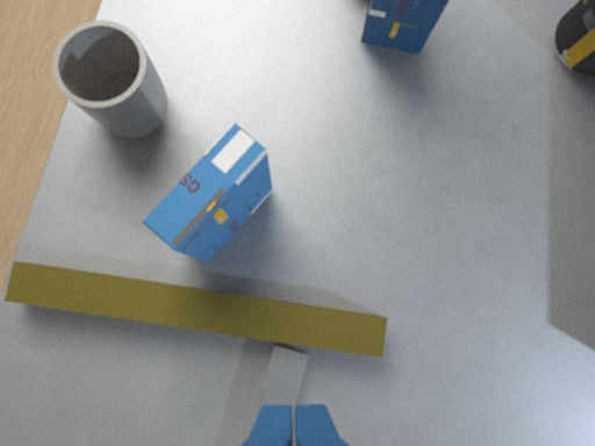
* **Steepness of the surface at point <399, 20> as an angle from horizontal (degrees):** 90
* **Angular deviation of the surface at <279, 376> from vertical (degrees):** 90
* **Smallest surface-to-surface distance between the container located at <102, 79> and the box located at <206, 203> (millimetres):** 78
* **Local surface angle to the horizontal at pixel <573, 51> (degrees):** 90
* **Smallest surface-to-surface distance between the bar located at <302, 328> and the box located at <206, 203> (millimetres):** 21
